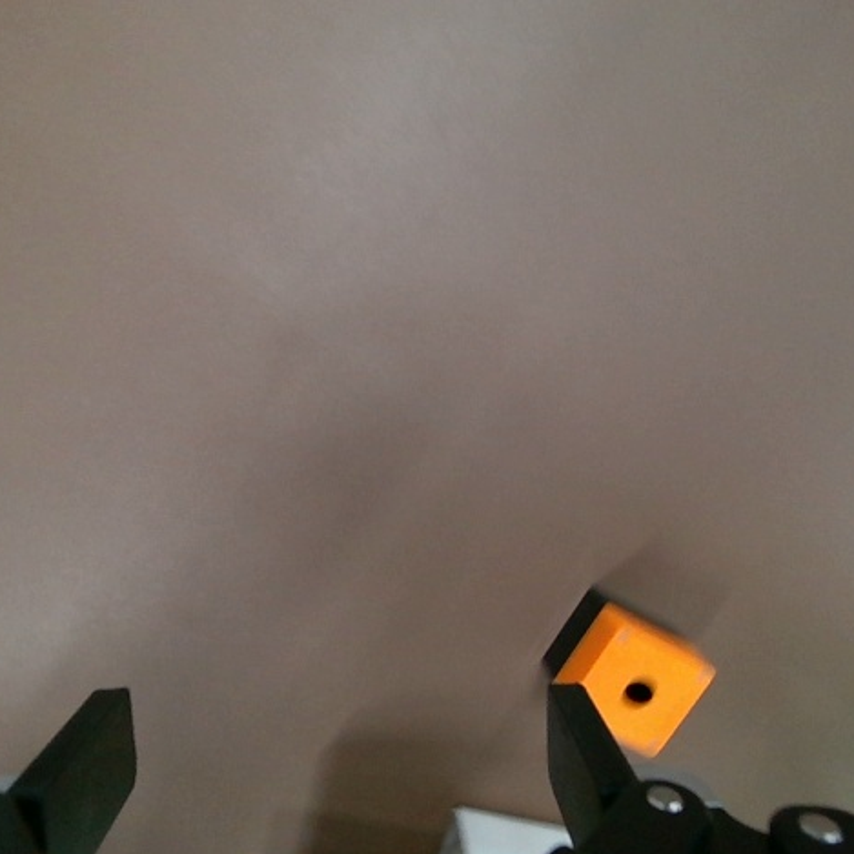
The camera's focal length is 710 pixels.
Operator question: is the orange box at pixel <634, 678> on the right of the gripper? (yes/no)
yes
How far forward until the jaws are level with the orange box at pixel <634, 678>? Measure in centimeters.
approx. 28.5 centimeters
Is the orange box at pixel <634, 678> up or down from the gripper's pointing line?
down
